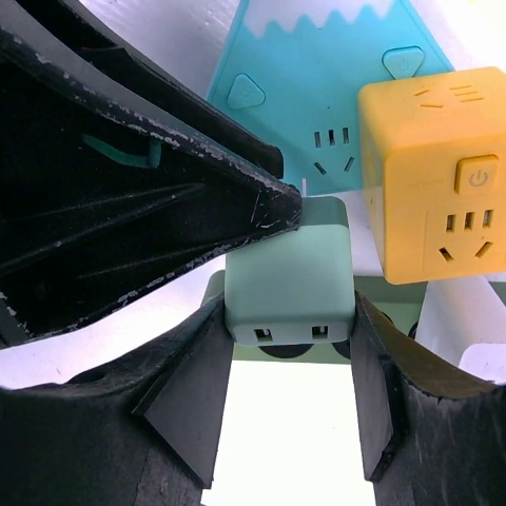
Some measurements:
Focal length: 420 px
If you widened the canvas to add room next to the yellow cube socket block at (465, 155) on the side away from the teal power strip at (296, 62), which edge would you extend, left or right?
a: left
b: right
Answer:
b: right
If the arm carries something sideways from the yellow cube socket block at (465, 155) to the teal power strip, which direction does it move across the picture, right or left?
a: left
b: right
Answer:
a: left
